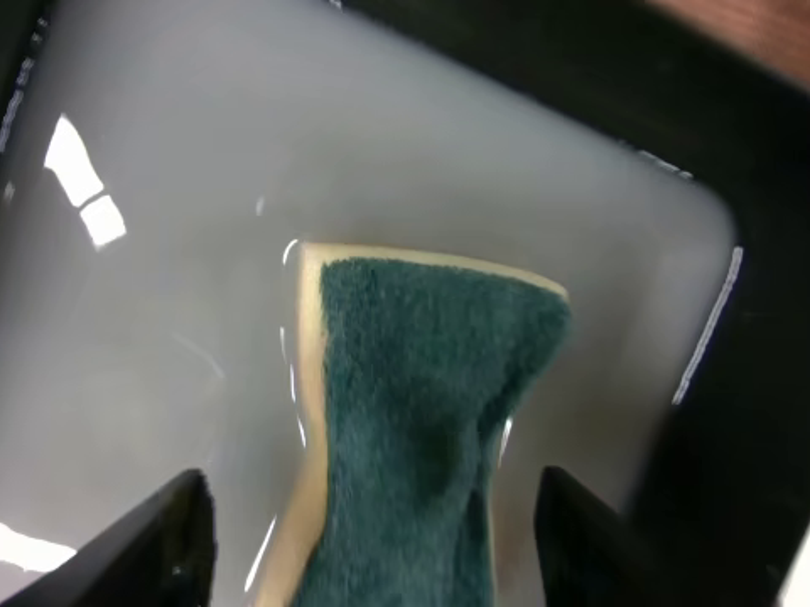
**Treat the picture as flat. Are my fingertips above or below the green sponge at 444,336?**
below

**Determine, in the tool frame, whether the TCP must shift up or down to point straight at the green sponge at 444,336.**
up

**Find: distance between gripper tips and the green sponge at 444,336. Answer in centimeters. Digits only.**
3.2

